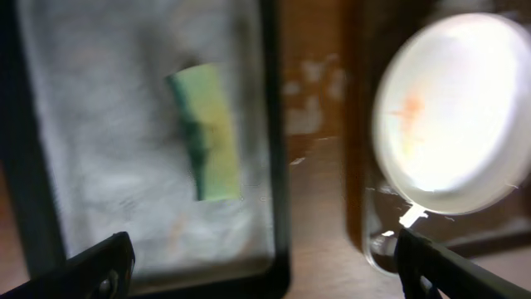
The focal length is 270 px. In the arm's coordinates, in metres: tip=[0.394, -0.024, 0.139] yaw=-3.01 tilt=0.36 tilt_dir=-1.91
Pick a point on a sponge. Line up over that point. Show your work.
Sponge: at (194, 82)
Where the gripper would land: (240, 177)
Error right in the image ≈ -0.030 m
Error up in the image ≈ 0.064 m
Image right, in the arm's axes = (cos(yaw), sin(yaw)) = (cos(-3.01), sin(-3.01)) = (-0.991, -0.131)
Image up, in the arm's axes = (-sin(yaw), cos(yaw)) = (0.131, -0.991)
Move = error right × image right + error up × image up = -0.030 × (-0.991, -0.131) + 0.064 × (0.131, -0.991) = (0.038, -0.059) m
Goal = tip + move = (0.394, -0.024) + (0.038, -0.059) = (0.432, -0.083) m
Length of the move = √(0.038² + (-0.059)²) = 0.070 m
Lined up before moving (within 0.02 m)? 0.070 ≥ 0.02, so no
